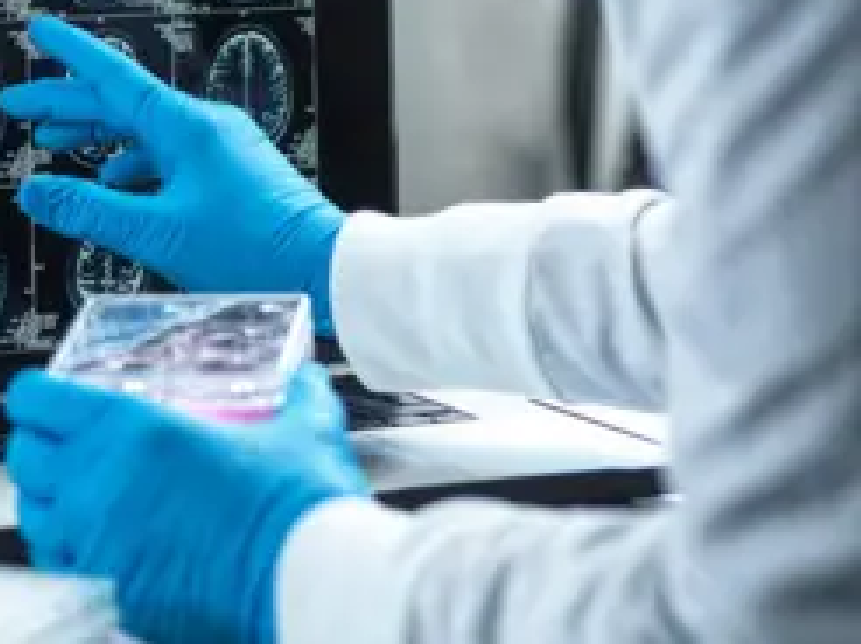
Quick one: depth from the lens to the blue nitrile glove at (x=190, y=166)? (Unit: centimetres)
The depth is 177.8 cm.

